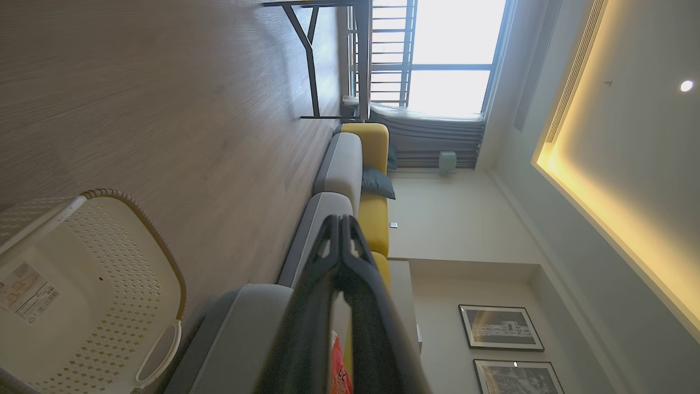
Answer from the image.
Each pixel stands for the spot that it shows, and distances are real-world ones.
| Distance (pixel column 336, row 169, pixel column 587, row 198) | 2.22 m |
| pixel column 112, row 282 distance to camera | 0.48 m |
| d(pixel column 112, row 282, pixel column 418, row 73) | 3.86 m |
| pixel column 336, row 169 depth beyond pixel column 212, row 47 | 1.41 m |
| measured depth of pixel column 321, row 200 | 1.86 m |
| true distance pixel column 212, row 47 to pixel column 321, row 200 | 1.20 m |
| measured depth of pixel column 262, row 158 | 1.20 m |
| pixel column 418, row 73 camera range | 3.62 m |
